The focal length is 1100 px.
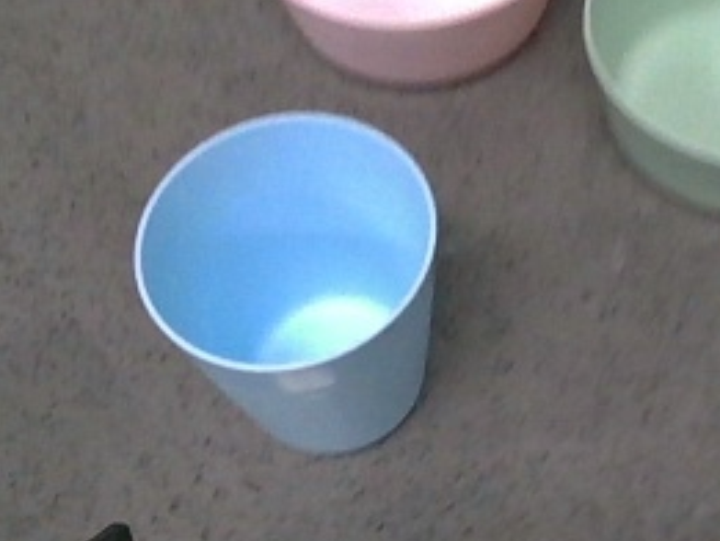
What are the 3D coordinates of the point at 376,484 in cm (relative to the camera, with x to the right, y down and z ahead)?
(0.5, 6.4, 32.7)

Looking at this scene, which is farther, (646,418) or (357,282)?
(357,282)

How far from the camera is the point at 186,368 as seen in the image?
35.7 centimetres

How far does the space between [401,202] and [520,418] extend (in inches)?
3.15

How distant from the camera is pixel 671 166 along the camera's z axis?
34.0cm

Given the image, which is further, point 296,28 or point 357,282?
point 296,28

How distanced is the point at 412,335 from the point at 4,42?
0.244 meters

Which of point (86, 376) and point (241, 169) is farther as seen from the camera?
point (86, 376)

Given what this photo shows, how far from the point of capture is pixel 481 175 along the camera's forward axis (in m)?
0.382

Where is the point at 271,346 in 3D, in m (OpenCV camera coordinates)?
(-0.027, 0.024, 0.352)

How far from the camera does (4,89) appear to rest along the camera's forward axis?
0.433 meters

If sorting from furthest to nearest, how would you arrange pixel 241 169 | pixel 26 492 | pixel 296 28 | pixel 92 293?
pixel 296 28, pixel 92 293, pixel 26 492, pixel 241 169

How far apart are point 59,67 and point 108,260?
9.5cm

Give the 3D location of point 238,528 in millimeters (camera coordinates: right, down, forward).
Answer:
(-35, 76, 326)

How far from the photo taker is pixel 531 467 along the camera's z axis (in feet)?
1.060

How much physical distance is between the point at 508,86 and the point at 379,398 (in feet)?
0.498

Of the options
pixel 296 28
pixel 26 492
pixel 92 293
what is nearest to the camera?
pixel 26 492

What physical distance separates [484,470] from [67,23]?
250 mm

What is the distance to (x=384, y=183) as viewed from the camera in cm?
30.2

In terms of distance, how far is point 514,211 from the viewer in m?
0.372

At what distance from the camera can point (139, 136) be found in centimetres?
41.2

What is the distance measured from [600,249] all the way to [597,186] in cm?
2.6

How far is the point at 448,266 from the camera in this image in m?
0.364
